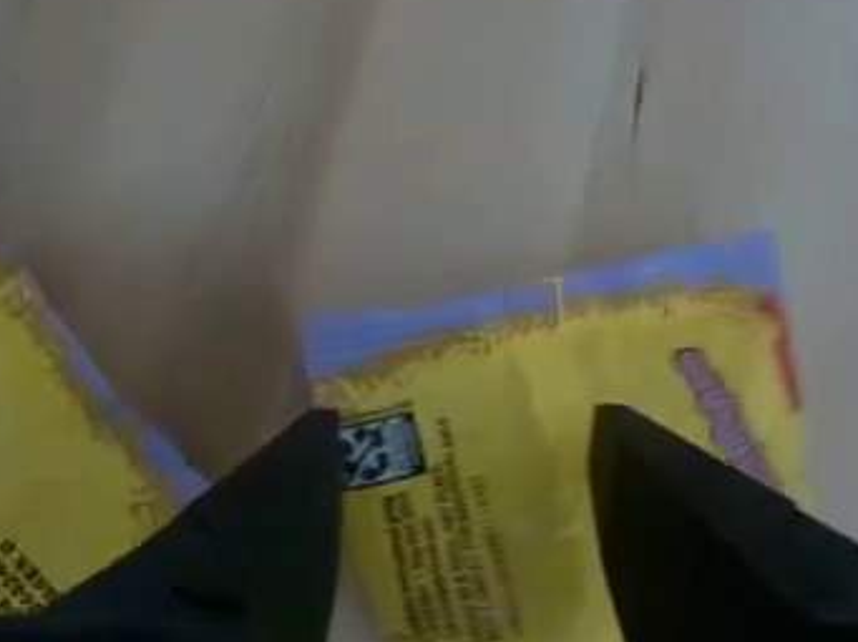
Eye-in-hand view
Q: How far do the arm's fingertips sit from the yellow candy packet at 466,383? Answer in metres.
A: approx 0.009 m
